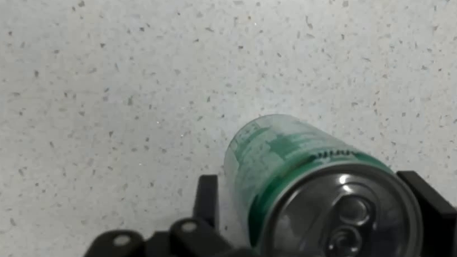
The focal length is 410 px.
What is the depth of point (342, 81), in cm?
22.5
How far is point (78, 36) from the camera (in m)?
0.20
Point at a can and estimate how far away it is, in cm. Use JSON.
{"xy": [328, 207], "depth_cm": 13.7}
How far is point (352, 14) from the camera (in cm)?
21.8
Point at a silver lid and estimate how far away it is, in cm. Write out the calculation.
Pixel: (343, 229)
Opposite edges: (267, 224), (420, 220)
Size in the image = √((420 − 267)² + (224 − 220)²) = 153 px
Actual size ≈ 5.2 cm
Distance from the camera = focal length × actual size ÷ size in the image = 410 × 5.2 ÷ 153 = 13.9 cm
